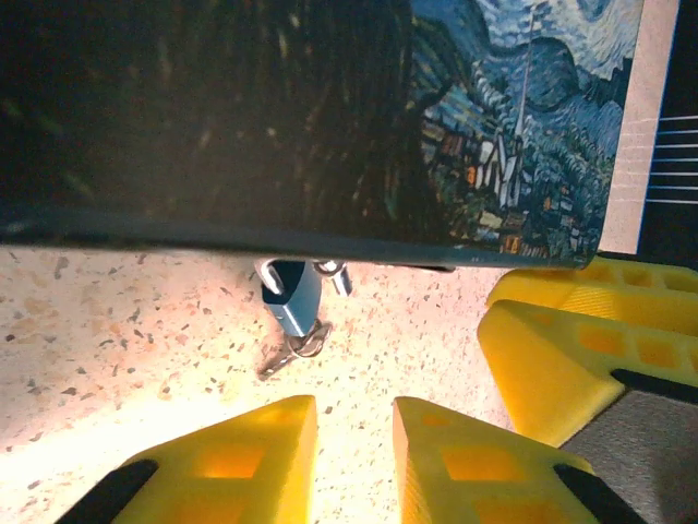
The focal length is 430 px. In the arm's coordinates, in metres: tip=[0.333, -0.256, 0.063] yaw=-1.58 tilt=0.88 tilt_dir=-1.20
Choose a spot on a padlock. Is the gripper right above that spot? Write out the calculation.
Padlock: at (291, 286)
Going straight down, the gripper lands at: (227, 355)
Error right in the picture ≈ 0.009 m
Error up in the picture ≈ 0.022 m
Picture right, in the arm's axes = (cos(yaw), sin(yaw)) = (cos(-1.58), sin(-1.58)) = (-0.009, -1.000)
Picture up, in the arm's axes = (-sin(yaw), cos(yaw)) = (1.000, -0.009)
Move = error right × picture right + error up × picture up = 0.009 × (-0.009, -1.000) + 0.022 × (1.000, -0.009) = (0.022, -0.009) m
Goal = tip + move = (0.333, -0.256) + (0.022, -0.009) = (0.355, -0.265) m
Distance to move = √(0.022² + (-0.009)²) = 0.024 m
Lined up (within 0.02 m)? 0.024 ≥ 0.02, so no
